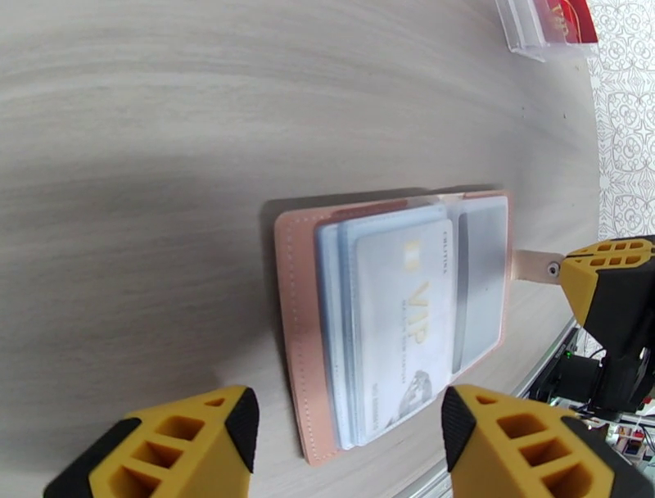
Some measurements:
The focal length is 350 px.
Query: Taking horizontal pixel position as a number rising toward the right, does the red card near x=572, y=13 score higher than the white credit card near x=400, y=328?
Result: yes
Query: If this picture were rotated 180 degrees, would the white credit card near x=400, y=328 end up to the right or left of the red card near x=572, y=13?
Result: right
